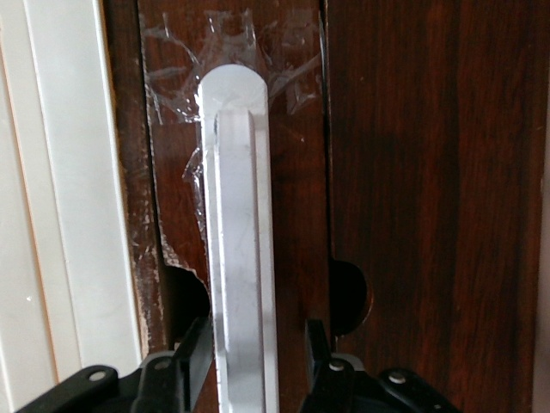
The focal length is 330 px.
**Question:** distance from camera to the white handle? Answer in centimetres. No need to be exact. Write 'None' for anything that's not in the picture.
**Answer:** roughly 13 cm

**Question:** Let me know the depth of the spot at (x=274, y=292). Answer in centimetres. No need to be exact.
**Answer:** roughly 16 cm

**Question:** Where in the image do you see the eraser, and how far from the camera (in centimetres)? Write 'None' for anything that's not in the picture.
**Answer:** None

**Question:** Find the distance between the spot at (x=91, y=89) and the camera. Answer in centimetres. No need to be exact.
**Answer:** roughly 14 cm

